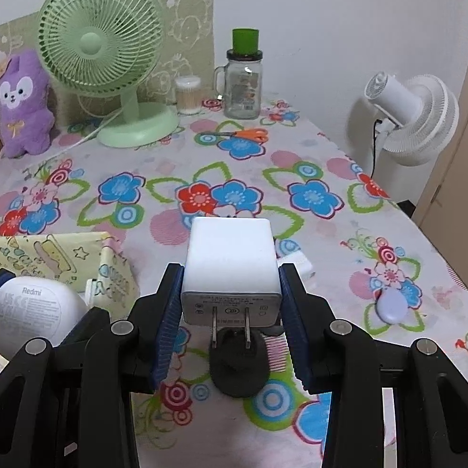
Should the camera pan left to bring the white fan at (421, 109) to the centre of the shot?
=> No.
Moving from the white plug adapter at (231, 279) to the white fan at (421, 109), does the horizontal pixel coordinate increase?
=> Yes.
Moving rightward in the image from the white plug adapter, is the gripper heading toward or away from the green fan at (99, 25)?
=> Away from.
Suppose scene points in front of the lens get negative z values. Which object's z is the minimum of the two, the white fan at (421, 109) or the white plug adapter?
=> The white fan.
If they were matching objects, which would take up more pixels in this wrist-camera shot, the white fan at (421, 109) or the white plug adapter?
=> The white plug adapter.
